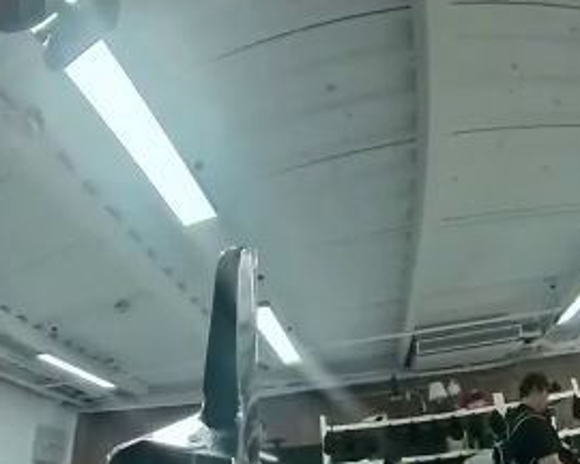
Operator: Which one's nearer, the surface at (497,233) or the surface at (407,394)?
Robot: The surface at (497,233).
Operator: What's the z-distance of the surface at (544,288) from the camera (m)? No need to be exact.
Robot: 3.1 metres.
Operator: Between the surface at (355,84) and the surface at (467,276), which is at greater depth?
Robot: The surface at (467,276).
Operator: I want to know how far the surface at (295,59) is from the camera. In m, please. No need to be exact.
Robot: 1.6 metres.
